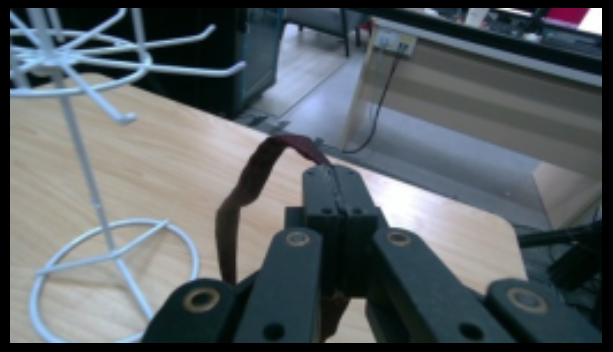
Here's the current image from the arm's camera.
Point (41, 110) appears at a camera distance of 0.471 m.
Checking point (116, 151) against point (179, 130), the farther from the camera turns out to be point (179, 130).
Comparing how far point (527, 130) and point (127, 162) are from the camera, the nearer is point (127, 162).
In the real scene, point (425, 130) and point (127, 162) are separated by 2.081 m, point to point.
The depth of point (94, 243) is 0.310 m.
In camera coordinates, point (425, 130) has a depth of 2.155 m.
